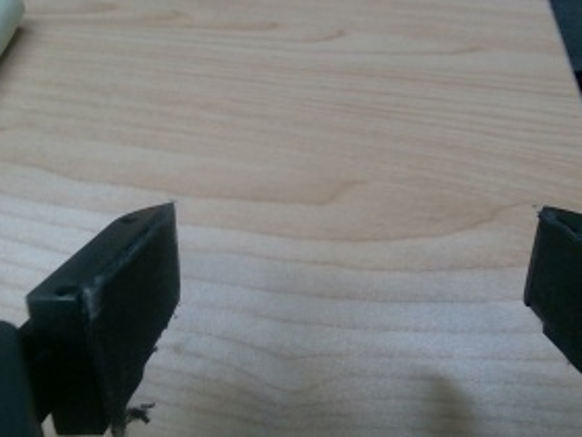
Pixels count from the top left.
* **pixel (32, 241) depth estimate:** 14.5 centimeters
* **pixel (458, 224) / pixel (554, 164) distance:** 5.3 centimeters
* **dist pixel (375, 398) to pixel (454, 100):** 13.2 centimeters
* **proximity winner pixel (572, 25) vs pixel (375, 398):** pixel (375, 398)
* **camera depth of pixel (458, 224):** 15.2 centimeters
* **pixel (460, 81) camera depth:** 19.8 centimeters
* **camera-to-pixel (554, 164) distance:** 17.0 centimeters
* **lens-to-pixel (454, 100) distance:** 19.1 centimeters
